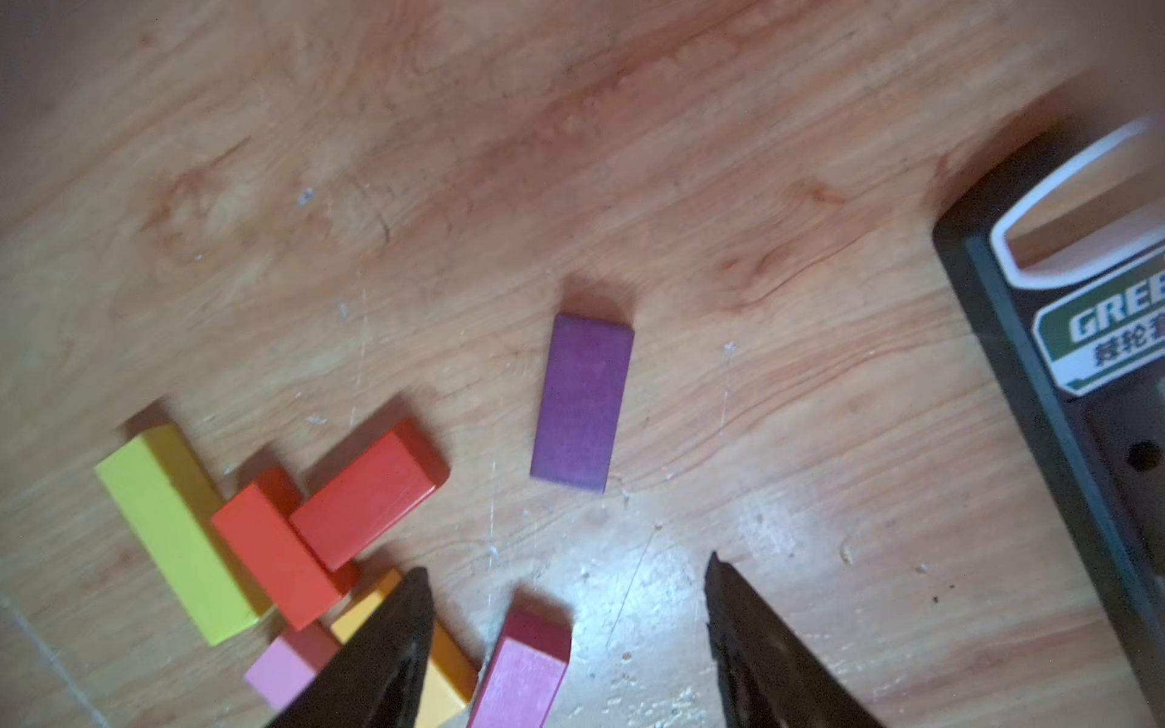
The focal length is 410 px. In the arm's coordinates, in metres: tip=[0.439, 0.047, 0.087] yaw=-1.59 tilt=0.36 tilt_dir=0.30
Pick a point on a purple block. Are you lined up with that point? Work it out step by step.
Purple block: at (588, 362)
Spot straight below the gripper: (591, 481)
Error right in the image ≈ -0.001 m
Error up in the image ≈ 0.042 m
Image right, in the arm's axes = (cos(yaw), sin(yaw)) = (cos(-1.59), sin(-1.59)) = (-0.019, -1.000)
Image up, in the arm's axes = (-sin(yaw), cos(yaw)) = (1.000, -0.019)
Move = error right * image right + error up * image up = -0.001 * (-0.019, -1.000) + 0.042 * (1.000, -0.019) = (0.042, 0.000) m
Target = tip + move = (0.439, 0.047) + (0.042, 0.000) = (0.481, 0.047) m
Length of the move = sqrt(0.042^2 + 0.000^2) = 0.042 m
Lined up (within 0.02 m)? 0.042 >= 0.02, so no
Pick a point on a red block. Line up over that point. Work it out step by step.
Red block: at (305, 589)
Spot straight below the gripper: (591, 481)
Error right in the image ≈ -0.121 m
Error up in the image ≈ -0.051 m
Image right, in the arm's axes = (cos(yaw), sin(yaw)) = (cos(-1.59), sin(-1.59)) = (-0.019, -1.000)
Image up, in the arm's axes = (-sin(yaw), cos(yaw)) = (1.000, -0.019)
Move = error right * image right + error up * image up = -0.121 * (-0.019, -1.000) + (-0.051) * (1.000, -0.019) = (-0.049, 0.122) m
Target = tip + move = (0.439, 0.047) + (-0.049, 0.122) = (0.390, 0.169) m
Length of the move = sqrt((-0.049)^2 + 0.122^2) = 0.131 m
Lined up before moving (within 0.02 m)? 0.131 >= 0.02, so no
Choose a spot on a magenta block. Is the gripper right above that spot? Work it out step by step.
Magenta block: at (297, 656)
Spot straight below the gripper: (591, 481)
Error right in the image ≈ -0.127 m
Error up in the image ≈ -0.081 m
Image right, in the arm's axes = (cos(yaw), sin(yaw)) = (cos(-1.59), sin(-1.59)) = (-0.019, -1.000)
Image up, in the arm's axes = (-sin(yaw), cos(yaw)) = (1.000, -0.019)
Move = error right * image right + error up * image up = -0.127 * (-0.019, -1.000) + (-0.081) * (1.000, -0.019) = (-0.079, 0.129) m
Target = tip + move = (0.439, 0.047) + (-0.079, 0.129) = (0.360, 0.176) m
Length of the move = sqrt((-0.079)^2 + 0.129^2) = 0.151 m
Lined up (within 0.02 m)? 0.151 >= 0.02, so no
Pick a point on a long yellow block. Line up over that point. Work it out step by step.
Long yellow block: at (167, 498)
Spot straight below the gripper: (591, 481)
Error right in the image ≈ -0.181 m
Error up in the image ≈ -0.017 m
Image right, in the arm's axes = (cos(yaw), sin(yaw)) = (cos(-1.59), sin(-1.59)) = (-0.019, -1.000)
Image up, in the arm's axes = (-sin(yaw), cos(yaw)) = (1.000, -0.019)
Move = error right * image right + error up * image up = -0.181 * (-0.019, -1.000) + (-0.017) * (1.000, -0.019) = (-0.014, 0.181) m
Target = tip + move = (0.439, 0.047) + (-0.014, 0.181) = (0.425, 0.228) m
Length of the move = sqrt((-0.014)^2 + 0.181^2) = 0.182 m
Lined up before moving (within 0.02 m)? 0.182 >= 0.02, so no
